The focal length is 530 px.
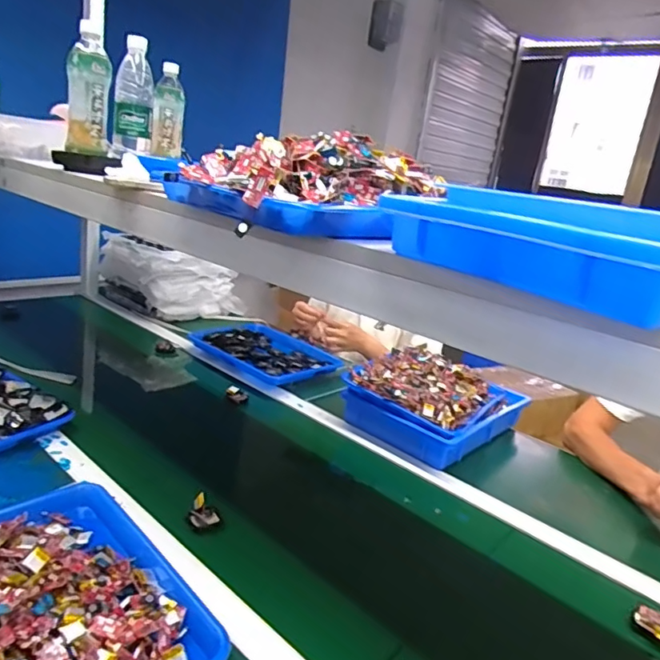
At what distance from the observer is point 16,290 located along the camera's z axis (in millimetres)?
1842

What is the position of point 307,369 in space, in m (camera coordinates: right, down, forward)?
(-0.050, 0.085, 1.165)

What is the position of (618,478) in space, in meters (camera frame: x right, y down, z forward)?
(0.472, 0.243, 0.897)

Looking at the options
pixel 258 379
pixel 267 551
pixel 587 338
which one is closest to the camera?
pixel 587 338

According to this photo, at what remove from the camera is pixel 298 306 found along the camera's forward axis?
1.328m

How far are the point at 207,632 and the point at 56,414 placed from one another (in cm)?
49.4

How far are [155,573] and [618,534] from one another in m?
0.709

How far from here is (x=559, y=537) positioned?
778 millimetres

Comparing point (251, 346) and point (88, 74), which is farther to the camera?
point (251, 346)

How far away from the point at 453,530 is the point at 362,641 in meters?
0.198

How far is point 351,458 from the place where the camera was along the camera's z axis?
3.288 ft

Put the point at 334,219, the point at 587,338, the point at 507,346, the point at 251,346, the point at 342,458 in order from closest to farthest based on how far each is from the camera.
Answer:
the point at 587,338 < the point at 507,346 < the point at 334,219 < the point at 342,458 < the point at 251,346

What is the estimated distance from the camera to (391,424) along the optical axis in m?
0.957

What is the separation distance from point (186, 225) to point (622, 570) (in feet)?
2.385

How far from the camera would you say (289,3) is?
222.4cm

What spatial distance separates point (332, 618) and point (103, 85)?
0.818 metres

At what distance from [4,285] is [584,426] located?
1823 mm

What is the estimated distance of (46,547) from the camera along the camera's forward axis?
56.4cm

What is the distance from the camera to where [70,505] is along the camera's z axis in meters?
0.673

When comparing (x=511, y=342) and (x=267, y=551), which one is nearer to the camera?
(x=511, y=342)

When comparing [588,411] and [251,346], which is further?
[251,346]

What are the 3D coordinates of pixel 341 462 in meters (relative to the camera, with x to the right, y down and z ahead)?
(0.020, 0.249, 1.011)

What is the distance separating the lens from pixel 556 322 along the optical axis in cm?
33.8
